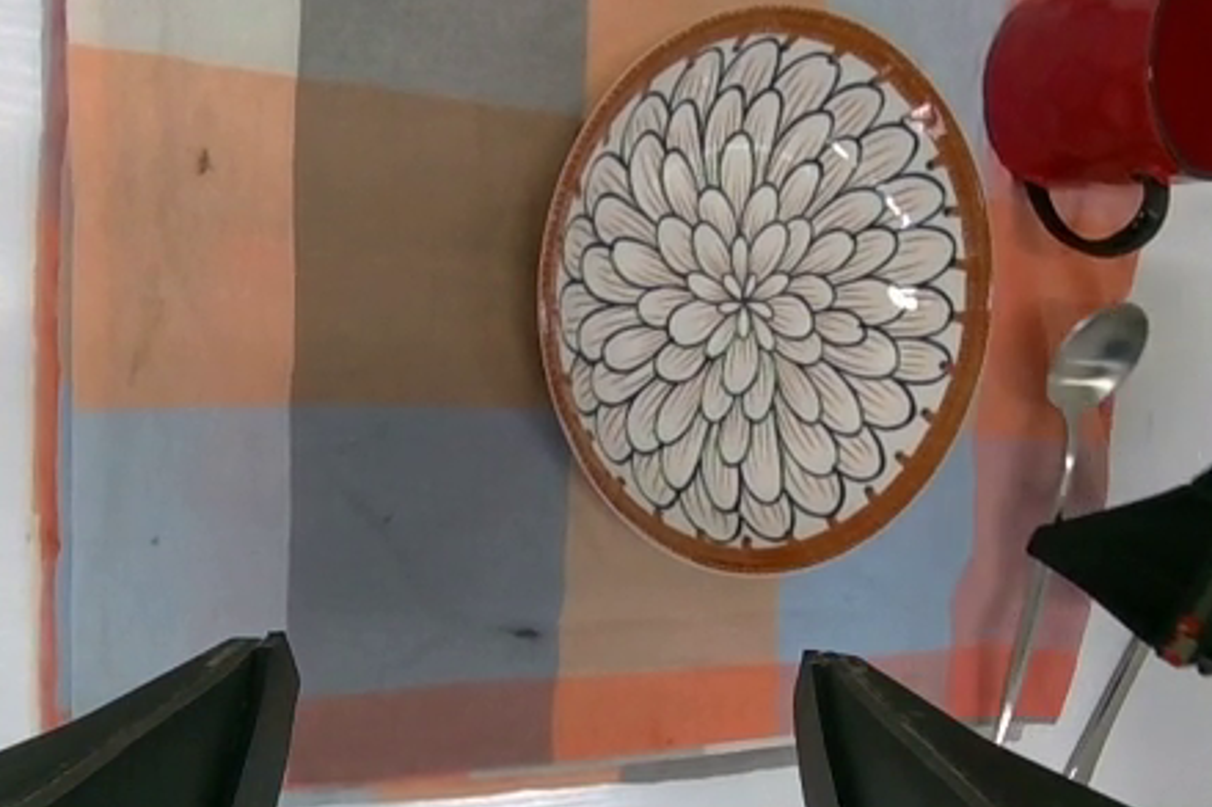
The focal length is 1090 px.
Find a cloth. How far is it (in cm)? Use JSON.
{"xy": [334, 78], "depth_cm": 34.1}
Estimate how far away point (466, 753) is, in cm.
41.1
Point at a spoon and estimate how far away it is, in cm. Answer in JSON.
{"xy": [1097, 353], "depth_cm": 46.3}
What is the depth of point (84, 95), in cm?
30.8
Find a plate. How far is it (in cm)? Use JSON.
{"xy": [767, 257], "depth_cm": 42.6}
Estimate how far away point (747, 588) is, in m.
0.453
